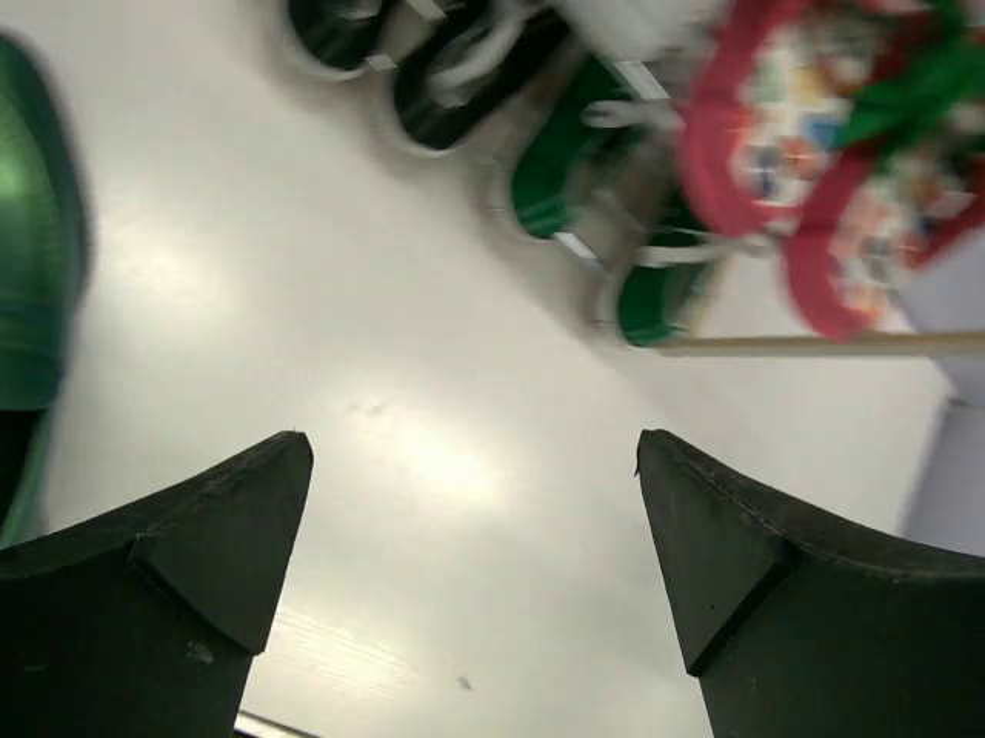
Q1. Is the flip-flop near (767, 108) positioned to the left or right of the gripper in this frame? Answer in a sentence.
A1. Horizontally, the flip-flop near (767, 108) is offset from the gripper to the right.

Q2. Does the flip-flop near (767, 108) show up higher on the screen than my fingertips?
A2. Yes.

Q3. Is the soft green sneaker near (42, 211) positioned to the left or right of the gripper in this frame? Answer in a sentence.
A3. Horizontally, the soft green sneaker near (42, 211) is offset from the gripper to the left.

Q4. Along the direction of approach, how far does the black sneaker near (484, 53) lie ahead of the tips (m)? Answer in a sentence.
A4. Along where the gripper points, the separation between its tips and the black sneaker near (484, 53) is 0.304 m.

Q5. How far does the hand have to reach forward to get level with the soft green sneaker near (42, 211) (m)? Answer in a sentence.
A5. Projected onto the approach axis, the distance from the fingertips to the soft green sneaker near (42, 211) comes to 0.162 m.

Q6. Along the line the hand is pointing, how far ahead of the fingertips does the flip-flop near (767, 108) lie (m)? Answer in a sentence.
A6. The fingertips would draw even with the flip-flop near (767, 108) after a forward move of 0.215 m.

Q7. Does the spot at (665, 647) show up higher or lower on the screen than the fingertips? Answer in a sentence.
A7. The spot at (665, 647) is lower in the photo.

